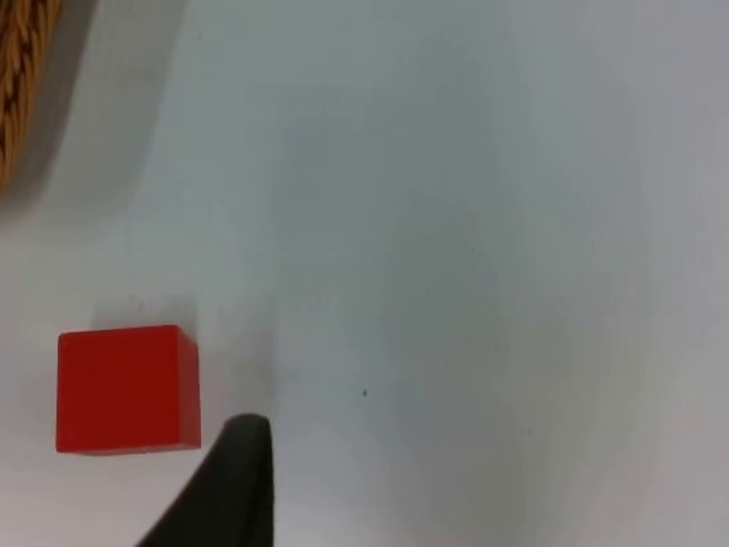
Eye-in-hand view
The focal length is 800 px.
Prompt: What's the depth to the red cube? No need to be exact. Tell me briefly.
Response: The camera is 32 centimetres from the red cube.

Prompt: How wide is the red cube where the fingers would close on it? No need to be exact. Tell me briefly.
Response: 6 centimetres

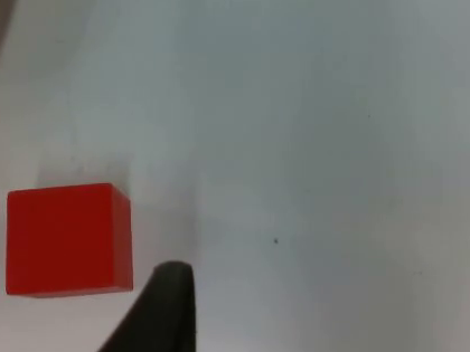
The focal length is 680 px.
Prompt: What's the depth to the red cube? No need to be exact. Tell me briefly.
Response: The camera is 31 centimetres from the red cube.

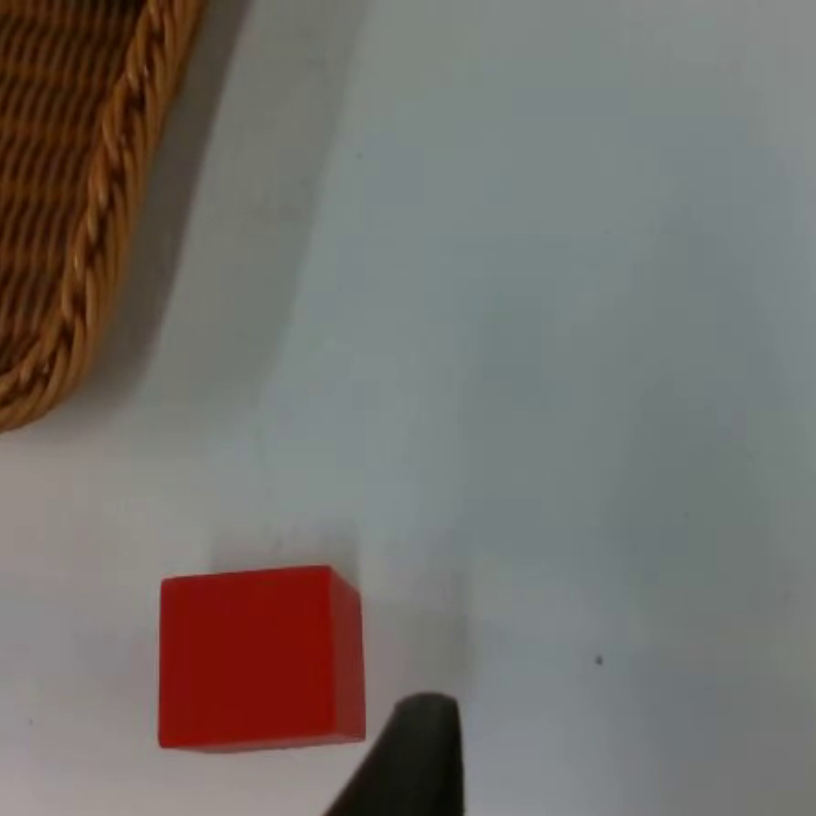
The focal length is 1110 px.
Prompt: What's the depth to the basket? No need to be exact. Tell me briefly.
Response: The camera is 41 centimetres from the basket.

